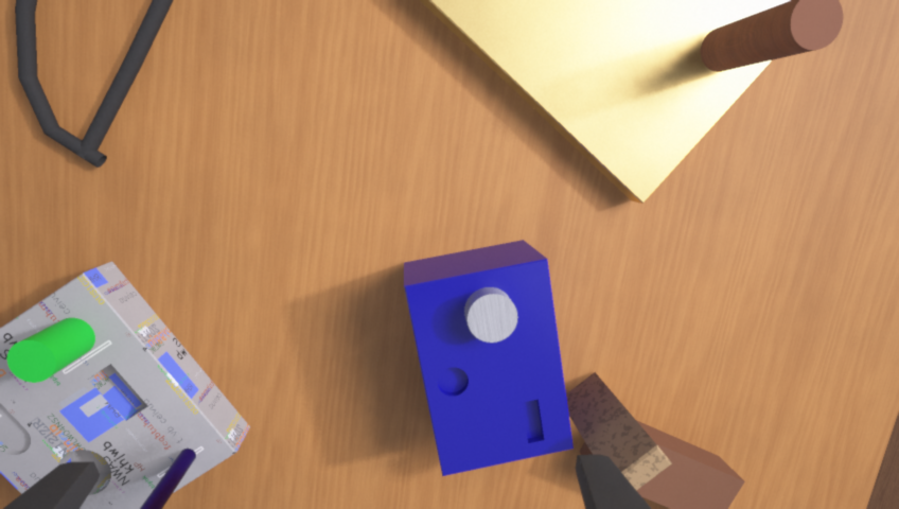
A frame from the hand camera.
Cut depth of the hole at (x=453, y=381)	0.003 metres
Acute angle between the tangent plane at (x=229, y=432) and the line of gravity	0 degrees
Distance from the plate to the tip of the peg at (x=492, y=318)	0.009 metres
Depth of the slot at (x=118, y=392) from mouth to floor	0.009 metres
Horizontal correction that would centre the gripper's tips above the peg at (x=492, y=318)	0.046 metres
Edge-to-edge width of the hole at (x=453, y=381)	0.012 metres
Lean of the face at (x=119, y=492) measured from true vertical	90 degrees
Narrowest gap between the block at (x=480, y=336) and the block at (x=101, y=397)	0.081 metres
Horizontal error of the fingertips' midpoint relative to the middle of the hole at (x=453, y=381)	0.037 metres
